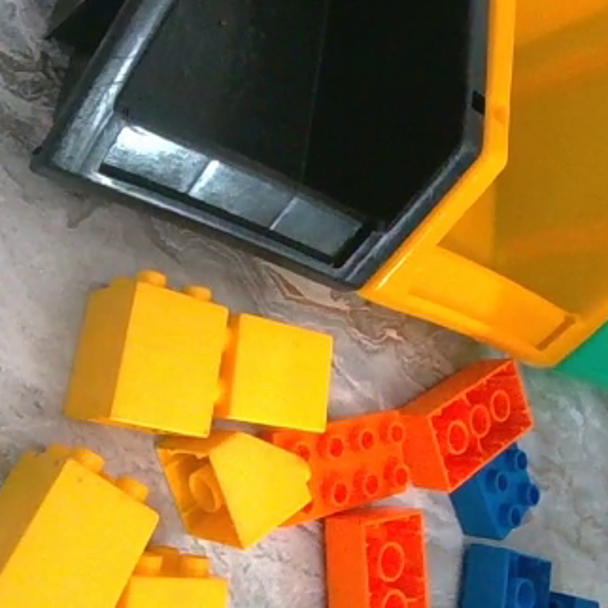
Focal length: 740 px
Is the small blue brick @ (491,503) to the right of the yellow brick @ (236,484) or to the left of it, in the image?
Right
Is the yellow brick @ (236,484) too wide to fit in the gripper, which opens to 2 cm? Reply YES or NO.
YES
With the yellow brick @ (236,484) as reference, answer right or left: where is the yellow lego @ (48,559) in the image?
Left
